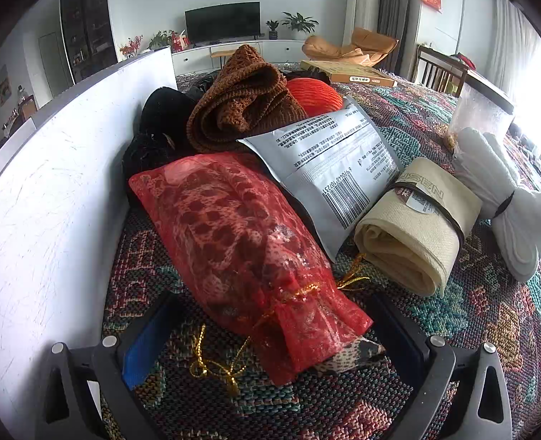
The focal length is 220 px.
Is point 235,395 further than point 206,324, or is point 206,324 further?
point 206,324

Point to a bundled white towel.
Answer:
[509,206]

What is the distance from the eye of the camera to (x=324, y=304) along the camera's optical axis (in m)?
0.065

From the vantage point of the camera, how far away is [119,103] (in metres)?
0.125

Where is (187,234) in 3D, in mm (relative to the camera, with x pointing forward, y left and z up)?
(78, 31, -5)

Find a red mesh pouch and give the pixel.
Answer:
(248, 245)

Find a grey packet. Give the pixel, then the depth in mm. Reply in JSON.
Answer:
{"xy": [337, 163], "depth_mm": 129}

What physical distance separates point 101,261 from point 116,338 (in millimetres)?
70

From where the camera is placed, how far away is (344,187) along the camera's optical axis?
12.8 centimetres

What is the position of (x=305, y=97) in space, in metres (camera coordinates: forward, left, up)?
(0.177, -0.031, 0.112)

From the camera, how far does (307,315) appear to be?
61mm

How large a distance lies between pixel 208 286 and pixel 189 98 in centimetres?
16.7

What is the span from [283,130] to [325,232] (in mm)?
63

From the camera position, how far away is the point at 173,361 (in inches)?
3.45

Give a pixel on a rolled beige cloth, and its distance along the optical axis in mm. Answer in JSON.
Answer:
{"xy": [416, 228], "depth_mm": 98}

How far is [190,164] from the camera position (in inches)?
4.01

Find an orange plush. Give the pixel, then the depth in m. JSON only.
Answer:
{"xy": [316, 95], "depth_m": 0.179}

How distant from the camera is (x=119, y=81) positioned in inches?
4.59

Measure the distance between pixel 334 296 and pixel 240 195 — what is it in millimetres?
51

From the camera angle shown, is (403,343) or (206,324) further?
(206,324)

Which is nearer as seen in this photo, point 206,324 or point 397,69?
point 206,324

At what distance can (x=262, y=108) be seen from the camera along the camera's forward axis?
155mm

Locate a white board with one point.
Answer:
(54, 199)
